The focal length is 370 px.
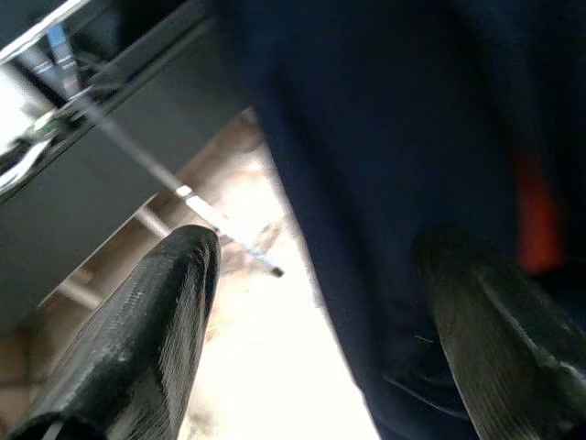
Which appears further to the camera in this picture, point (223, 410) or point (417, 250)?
point (223, 410)

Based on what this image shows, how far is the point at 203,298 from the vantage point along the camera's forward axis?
8.3 centimetres

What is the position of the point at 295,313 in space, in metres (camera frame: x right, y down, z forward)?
(-0.003, 0.243, 0.951)

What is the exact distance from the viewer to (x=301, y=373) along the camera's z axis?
2.869 feet

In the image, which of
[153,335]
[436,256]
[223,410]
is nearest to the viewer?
[153,335]

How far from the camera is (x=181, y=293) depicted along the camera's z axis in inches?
2.67

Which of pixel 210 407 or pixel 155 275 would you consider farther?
pixel 210 407

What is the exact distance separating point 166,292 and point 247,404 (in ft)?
3.04

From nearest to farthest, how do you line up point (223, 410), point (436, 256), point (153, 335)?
point (153, 335), point (436, 256), point (223, 410)

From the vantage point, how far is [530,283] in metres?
0.07

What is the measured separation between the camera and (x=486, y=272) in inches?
2.78

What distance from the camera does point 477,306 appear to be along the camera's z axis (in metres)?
0.07

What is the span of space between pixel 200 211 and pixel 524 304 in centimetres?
97.6

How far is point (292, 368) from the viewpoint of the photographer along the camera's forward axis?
886mm

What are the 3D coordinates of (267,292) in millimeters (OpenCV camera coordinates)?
(-78, 201, 1005)

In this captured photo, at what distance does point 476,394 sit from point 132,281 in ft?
0.23

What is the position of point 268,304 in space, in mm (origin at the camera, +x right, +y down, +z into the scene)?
(-74, 230, 987)

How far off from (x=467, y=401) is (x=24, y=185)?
4.103 ft

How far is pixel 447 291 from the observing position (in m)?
0.08

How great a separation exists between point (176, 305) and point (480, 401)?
0.06 metres

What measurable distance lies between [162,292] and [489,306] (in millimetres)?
58

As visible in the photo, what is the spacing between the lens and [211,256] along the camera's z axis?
8.9cm

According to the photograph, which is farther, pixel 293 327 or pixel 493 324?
pixel 293 327
